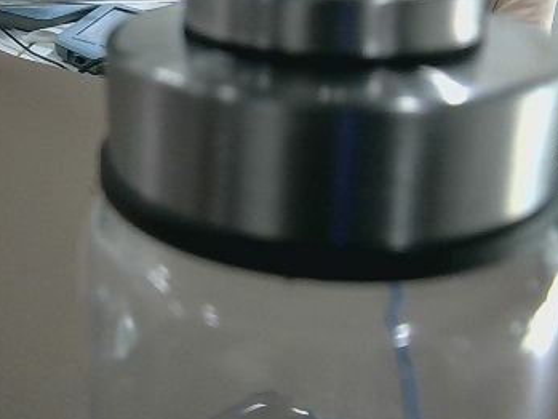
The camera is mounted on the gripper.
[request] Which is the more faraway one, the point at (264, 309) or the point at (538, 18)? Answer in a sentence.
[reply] Between the point at (264, 309) and the point at (538, 18), the greater distance from the camera belongs to the point at (538, 18).
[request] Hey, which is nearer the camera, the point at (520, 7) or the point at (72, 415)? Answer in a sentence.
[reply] Between the point at (520, 7) and the point at (72, 415), the one that comes first in depth is the point at (72, 415).
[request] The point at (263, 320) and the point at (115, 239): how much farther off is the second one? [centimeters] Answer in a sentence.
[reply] Measured from the camera, the point at (115, 239) sits behind the point at (263, 320) by 6.1 centimeters.
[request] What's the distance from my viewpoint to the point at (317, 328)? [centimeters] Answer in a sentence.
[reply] From where the picture was taken, the point at (317, 328) is about 29.3 centimeters away.
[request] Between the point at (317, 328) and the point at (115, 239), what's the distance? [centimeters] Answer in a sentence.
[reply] Taking depth into account, the point at (317, 328) and the point at (115, 239) are 11.4 centimeters apart.
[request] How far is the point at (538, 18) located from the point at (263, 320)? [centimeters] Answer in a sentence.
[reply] As the crow flies, the point at (538, 18) to the point at (263, 320) is 119.3 centimeters.
